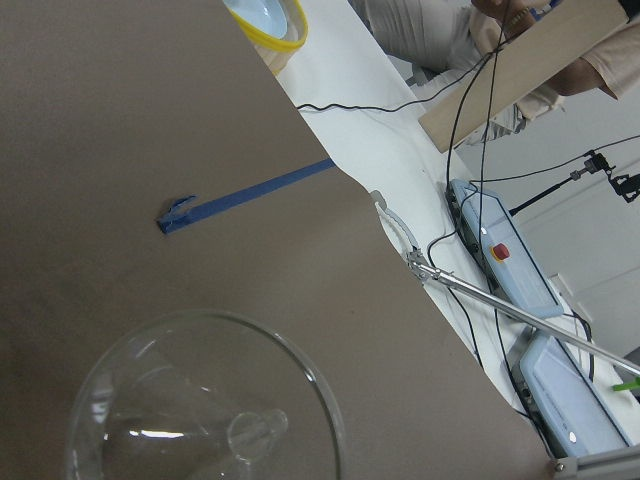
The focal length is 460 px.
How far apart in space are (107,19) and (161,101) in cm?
7.3

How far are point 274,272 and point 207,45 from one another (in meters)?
0.223

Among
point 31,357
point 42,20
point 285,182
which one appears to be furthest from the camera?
point 285,182

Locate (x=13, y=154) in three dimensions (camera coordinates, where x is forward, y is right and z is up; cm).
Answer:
(24.8, -16.4, 4.7)

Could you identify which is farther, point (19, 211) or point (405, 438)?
point (405, 438)

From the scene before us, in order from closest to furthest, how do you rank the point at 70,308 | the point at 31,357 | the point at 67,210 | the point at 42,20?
the point at 31,357 → the point at 70,308 → the point at 67,210 → the point at 42,20

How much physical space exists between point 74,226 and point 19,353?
7.3cm

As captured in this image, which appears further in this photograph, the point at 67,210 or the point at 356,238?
the point at 356,238

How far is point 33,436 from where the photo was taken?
19.2 centimetres

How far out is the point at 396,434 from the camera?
320 millimetres

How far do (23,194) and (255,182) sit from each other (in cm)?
16.8

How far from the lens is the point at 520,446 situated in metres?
0.408

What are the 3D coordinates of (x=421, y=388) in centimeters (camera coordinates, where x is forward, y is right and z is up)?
(36.2, 7.9, -11.4)

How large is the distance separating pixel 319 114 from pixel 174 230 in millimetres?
405

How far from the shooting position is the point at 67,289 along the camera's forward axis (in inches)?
9.07

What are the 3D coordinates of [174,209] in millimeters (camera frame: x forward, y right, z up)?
(302, -95, 21)

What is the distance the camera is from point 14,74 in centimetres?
27.0

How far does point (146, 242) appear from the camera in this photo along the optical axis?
275mm

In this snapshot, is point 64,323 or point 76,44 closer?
point 64,323

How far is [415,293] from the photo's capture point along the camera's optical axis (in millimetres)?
430

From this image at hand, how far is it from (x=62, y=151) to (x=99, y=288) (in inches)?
3.45

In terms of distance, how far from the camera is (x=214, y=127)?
37.1 cm

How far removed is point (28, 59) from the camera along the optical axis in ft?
0.921
